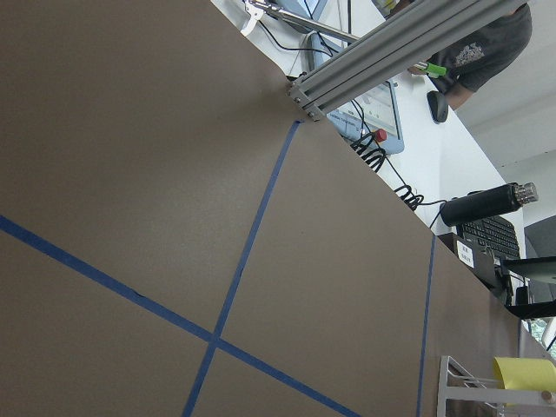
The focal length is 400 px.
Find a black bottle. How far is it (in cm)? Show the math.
Position in the image: (506, 199)
Edge pixels: (485, 190), (491, 215)
Size in pixels = sqrt((491 - 485)^2 + (215 - 190)^2) = 26 px
Physical size ≈ 6.6 cm
Distance = focal length * physical size / size in pixels = 400 * 6.6 / 26 = 101.5 cm
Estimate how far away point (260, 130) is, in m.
0.554
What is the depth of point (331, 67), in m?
0.557
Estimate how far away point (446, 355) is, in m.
0.718
